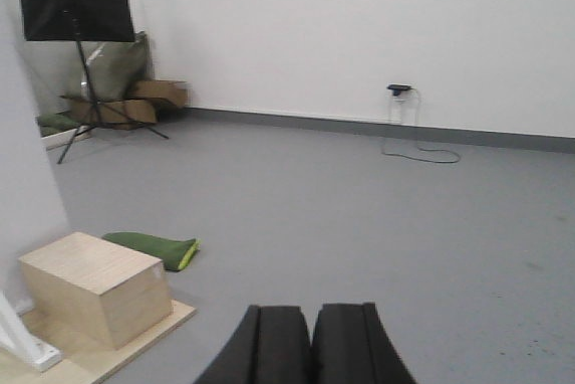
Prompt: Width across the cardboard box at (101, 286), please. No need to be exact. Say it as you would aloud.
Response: one foot

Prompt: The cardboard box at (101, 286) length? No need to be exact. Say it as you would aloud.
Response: two feet

